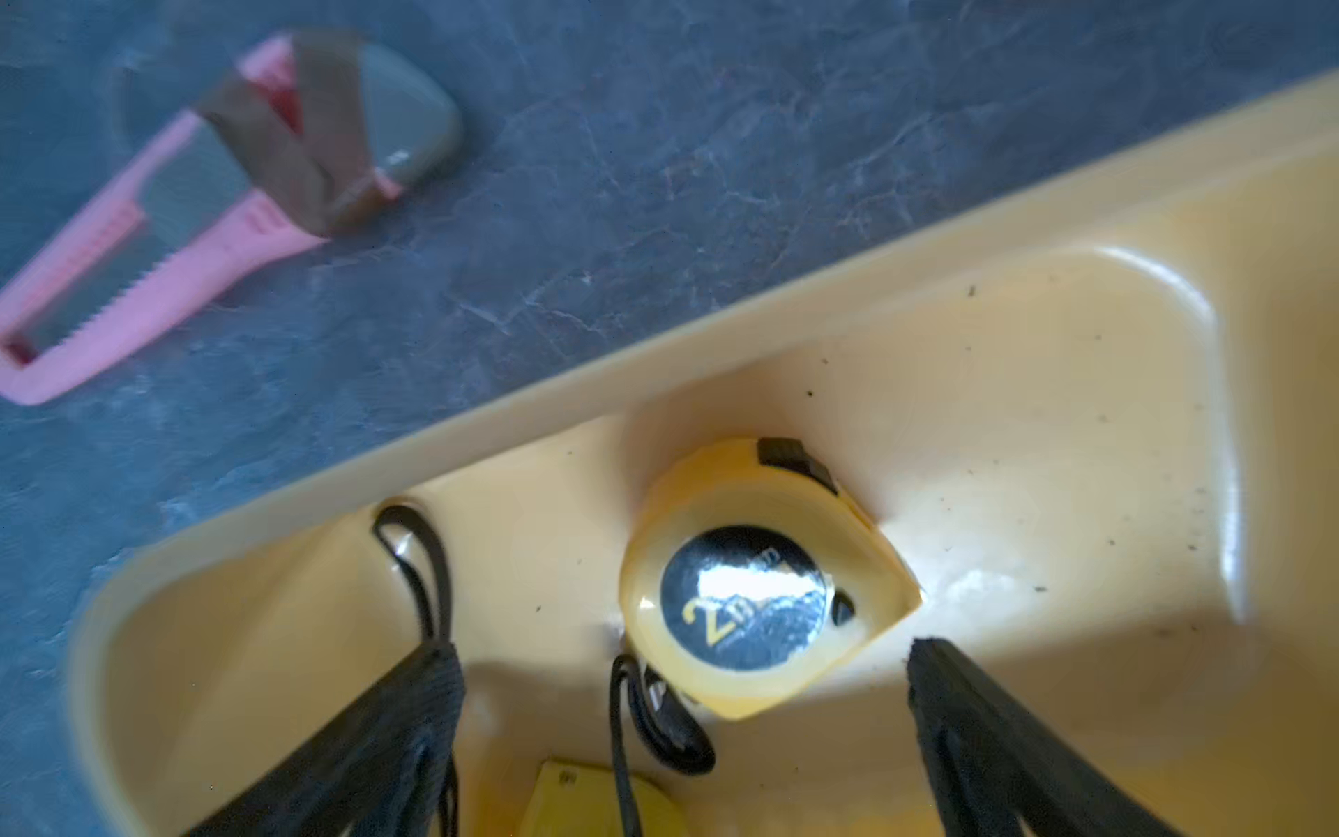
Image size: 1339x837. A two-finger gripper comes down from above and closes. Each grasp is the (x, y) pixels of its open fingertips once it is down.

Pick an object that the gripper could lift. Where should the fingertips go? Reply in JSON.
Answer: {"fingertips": [[616, 598], [894, 481]]}

